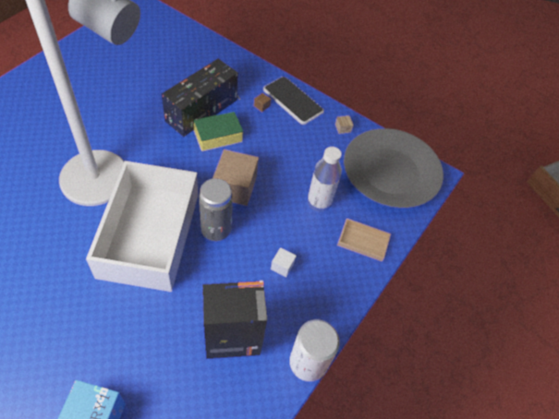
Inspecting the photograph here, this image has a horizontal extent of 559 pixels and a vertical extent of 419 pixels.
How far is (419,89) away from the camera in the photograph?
257.4cm

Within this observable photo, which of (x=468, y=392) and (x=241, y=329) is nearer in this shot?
(x=241, y=329)

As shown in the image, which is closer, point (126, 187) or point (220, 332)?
point (220, 332)

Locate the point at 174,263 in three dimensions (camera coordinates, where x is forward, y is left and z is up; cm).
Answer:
(96.0, 19.3, -9.9)

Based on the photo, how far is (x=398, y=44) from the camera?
9.020 ft

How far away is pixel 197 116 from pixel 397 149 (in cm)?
46.5

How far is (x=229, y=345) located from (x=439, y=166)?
2.043 feet

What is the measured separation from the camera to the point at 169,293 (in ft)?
3.219

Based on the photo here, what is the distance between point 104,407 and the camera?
794 millimetres

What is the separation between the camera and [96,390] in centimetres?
80.6

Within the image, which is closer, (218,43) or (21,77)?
(21,77)

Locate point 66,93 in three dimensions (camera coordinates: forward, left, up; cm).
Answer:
(87.9, 36.4, 19.8)

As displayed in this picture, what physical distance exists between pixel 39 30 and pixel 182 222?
0.403 m

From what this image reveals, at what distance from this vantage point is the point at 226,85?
3.891 ft

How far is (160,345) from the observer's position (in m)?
0.927

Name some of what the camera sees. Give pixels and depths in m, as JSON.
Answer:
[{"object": "box", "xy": [200, 96], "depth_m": 1.136}, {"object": "tray", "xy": [364, 239], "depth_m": 1.081}, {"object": "bottle", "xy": [325, 181], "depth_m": 1.020}, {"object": "block", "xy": [344, 125], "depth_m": 1.218}]

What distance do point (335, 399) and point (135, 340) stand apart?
1.001m

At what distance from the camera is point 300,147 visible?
47.36 inches
